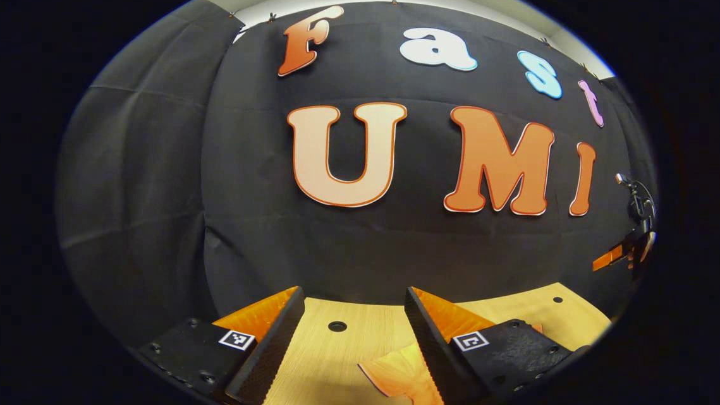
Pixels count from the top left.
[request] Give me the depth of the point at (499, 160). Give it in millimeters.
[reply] The point at (499, 160) sits about 412 millimeters away.
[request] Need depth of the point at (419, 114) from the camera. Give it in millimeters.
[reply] The depth is 445 millimeters.
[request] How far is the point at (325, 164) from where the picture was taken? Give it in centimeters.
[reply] Roughly 51.9 centimeters from the viewpoint.
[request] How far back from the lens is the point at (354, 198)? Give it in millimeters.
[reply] The camera is 515 millimeters from the point at (354, 198).
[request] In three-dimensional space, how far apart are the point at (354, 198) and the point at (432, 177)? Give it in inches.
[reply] approx 8.1 inches
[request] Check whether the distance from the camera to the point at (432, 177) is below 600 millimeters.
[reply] yes
